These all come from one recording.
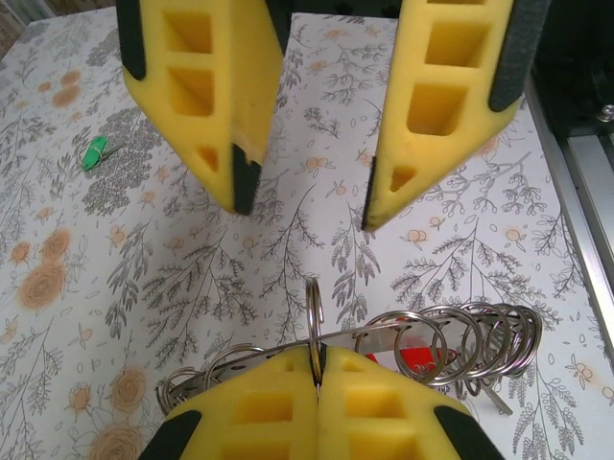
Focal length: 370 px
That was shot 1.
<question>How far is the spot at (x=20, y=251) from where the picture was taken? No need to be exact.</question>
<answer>36cm.</answer>
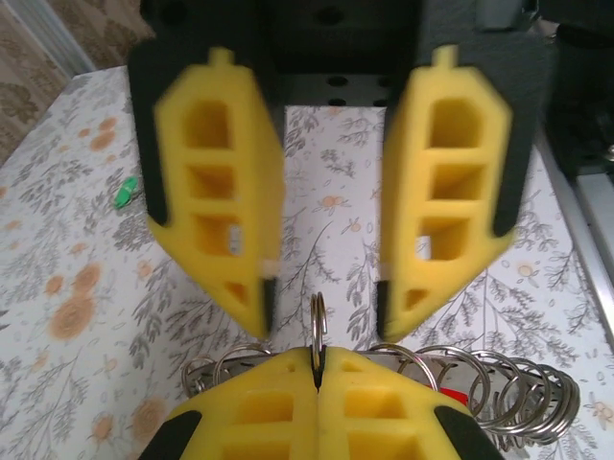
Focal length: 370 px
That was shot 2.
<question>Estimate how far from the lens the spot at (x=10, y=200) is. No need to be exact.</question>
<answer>50cm.</answer>
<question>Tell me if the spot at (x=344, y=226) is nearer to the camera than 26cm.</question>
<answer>No.</answer>
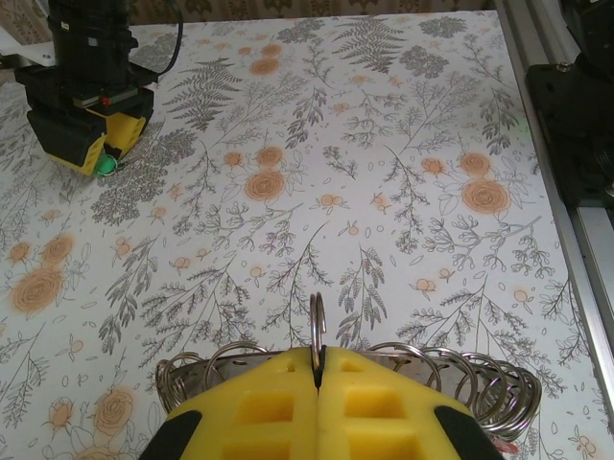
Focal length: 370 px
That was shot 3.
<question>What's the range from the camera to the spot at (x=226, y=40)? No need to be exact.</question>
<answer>55cm.</answer>
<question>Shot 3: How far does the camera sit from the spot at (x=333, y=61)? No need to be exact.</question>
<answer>48cm.</answer>
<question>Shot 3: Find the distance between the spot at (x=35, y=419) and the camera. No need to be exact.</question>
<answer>26cm.</answer>
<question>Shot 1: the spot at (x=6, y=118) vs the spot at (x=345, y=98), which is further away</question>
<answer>The spot at (x=6, y=118).</answer>
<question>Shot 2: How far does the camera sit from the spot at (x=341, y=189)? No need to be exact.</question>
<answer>36cm.</answer>
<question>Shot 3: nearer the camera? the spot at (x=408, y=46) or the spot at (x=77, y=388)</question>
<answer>The spot at (x=77, y=388).</answer>
